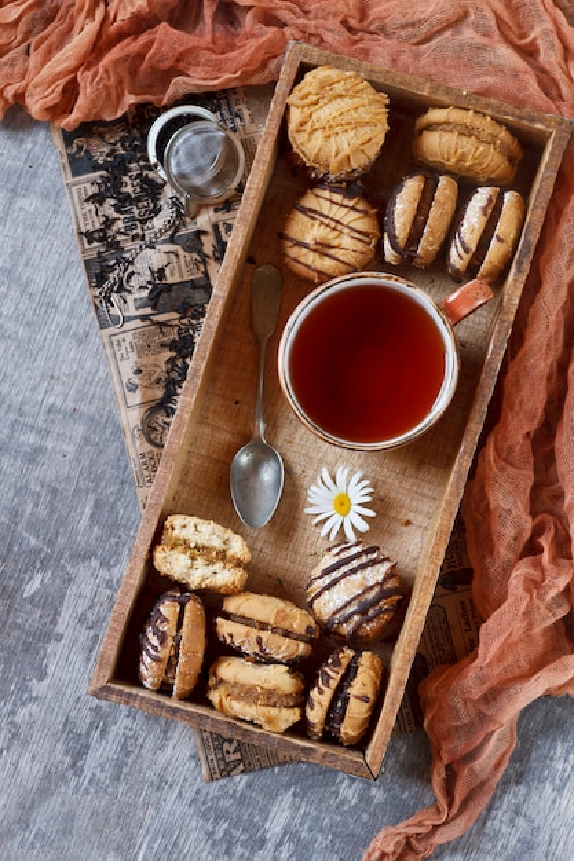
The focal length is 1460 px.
Query: Could you tell me how long the silver spoon is in the real world?
Result: Around 0.140 m, longest side.
Query: Measured side to side, is the sandwich cookie with filling at column 174, row 644 larger than 0.05 m? True or false?
Result: false
Query: Estimate the camera's range to the cup of tea at column 372, row 358.
Result: It's roughly 0.748 m from the lens.
Query: How much jaw opening does the round criss-cross cookie at column 336, row 123 require?
Result: About 0.051 m, judging by the image.
